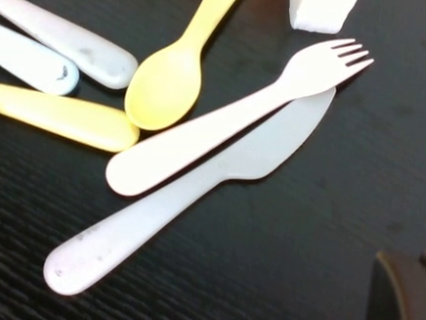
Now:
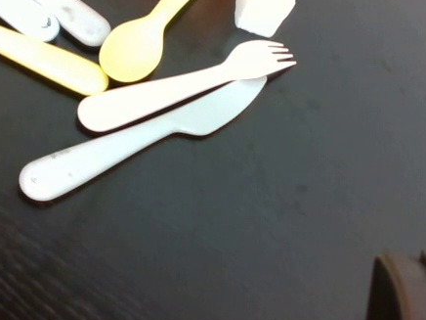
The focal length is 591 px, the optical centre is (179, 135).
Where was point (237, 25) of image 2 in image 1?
[294, 26]
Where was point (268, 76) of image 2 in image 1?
[337, 87]
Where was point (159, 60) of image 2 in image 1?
[198, 92]
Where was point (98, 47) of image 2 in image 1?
[124, 90]
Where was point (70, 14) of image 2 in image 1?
[90, 55]
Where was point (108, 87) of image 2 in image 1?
[139, 138]
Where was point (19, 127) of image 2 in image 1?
[42, 204]
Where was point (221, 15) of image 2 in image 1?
[274, 14]
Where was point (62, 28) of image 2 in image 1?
[82, 74]
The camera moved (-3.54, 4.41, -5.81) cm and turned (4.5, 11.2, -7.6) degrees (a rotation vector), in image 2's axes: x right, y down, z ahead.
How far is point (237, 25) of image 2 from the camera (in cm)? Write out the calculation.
Match in image 1: (294, 26)
Lens distortion: small
With the camera's turn undone = (294, 26) rotated by (-4.5, -11.2, 7.6) degrees = (187, 83)
Disparity in y = 83 - 25 = 58 px
Pixels from centre = 83 - 135 = -52 px
Depth = (focal length × move down - pixels from centre × move ahead) / disparity = (591 × 4.41 - (-52) × (-5.81)) / 58 = (2606.31 - 302.12) / 58 = 2304.19 / 58 = 39.7 cm
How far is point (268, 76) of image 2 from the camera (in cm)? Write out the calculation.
Match in image 1: (337, 87)
Lens distortion: small
With the camera's turn undone = (337, 87) rotated by (-4.5, -11.2, 7.6) degrees = (220, 147)
Disparity in y = 147 - 76 = 71 px
Pixels from centre = 147 - 135 = 12 px
Depth = (focal length × move down - pixels from centre × move ahead) / disparity = (591 × 4.41 - 12 × (-5.81)) / 71 = (2606.31 - (-69.72)) / 71 = 2676.03 / 71 = 37.7 cm
